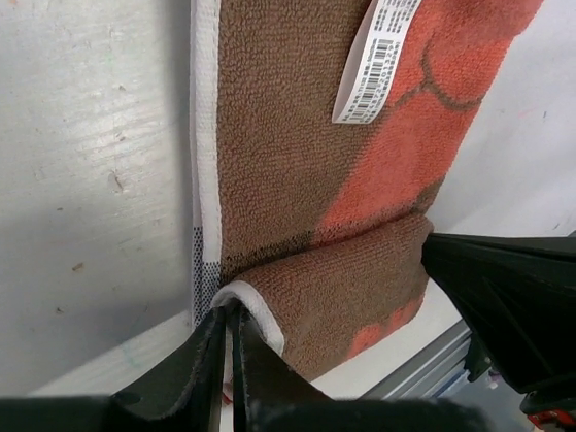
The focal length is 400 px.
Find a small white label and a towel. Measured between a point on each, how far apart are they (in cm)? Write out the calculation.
Small white label: at (373, 59), depth ≈ 12.7 cm
Towel: at (311, 226), depth ≈ 15.8 cm
Difference in the image plane ≈ 5.4 cm
Depth difference = 15.8 − 12.7 = 3.1 cm
Distance = √(difference in the image plane² + depth difference²) = √(5.4² + 3.1²) = 6.2 cm
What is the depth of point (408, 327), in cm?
28.2
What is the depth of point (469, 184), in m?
0.246
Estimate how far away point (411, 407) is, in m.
0.033
